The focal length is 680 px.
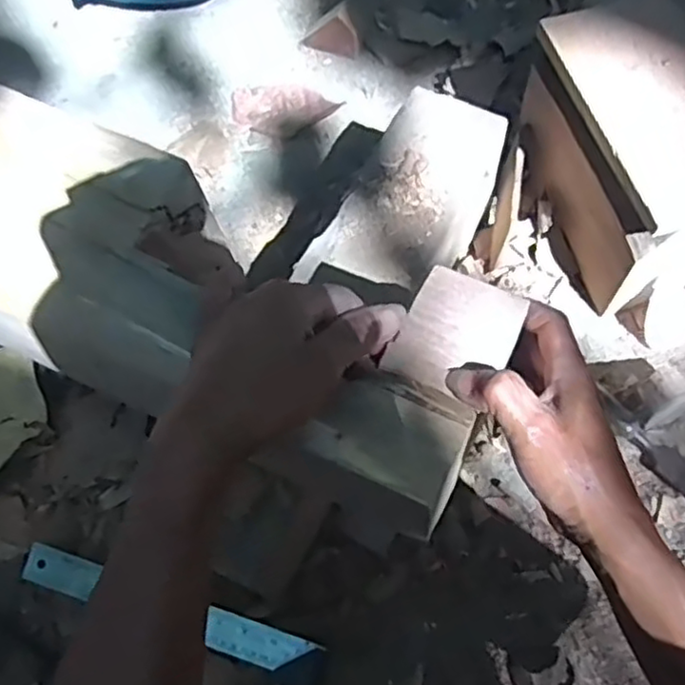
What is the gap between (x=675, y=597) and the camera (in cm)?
32.0

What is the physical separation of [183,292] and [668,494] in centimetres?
49.6

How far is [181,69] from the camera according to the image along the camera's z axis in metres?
0.910

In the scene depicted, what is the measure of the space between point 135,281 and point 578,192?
0.472 metres

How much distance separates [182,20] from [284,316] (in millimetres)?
734

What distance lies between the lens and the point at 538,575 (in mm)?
605

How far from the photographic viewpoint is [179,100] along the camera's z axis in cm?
89.6

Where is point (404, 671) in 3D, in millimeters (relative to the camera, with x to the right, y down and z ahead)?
(57, 302, 577)

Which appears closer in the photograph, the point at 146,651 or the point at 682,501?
the point at 146,651

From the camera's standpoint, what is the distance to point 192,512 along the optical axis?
0.931 ft

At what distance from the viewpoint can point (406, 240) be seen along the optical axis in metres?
0.622

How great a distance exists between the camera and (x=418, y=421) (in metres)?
0.369

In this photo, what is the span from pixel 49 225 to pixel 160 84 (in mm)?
522

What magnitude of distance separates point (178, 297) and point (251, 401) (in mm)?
134

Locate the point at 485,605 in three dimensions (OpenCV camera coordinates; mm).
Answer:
(134, 249, 596)

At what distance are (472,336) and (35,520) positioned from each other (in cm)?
51.4

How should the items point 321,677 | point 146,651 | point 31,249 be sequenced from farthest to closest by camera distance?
1. point 321,677
2. point 31,249
3. point 146,651

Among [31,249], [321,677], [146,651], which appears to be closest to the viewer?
[146,651]

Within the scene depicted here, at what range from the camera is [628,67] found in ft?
2.163

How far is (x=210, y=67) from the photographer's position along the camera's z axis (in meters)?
0.910

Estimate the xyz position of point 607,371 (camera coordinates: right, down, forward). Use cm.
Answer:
(27.9, 3.7, 70.2)

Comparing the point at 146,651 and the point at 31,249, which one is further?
the point at 31,249
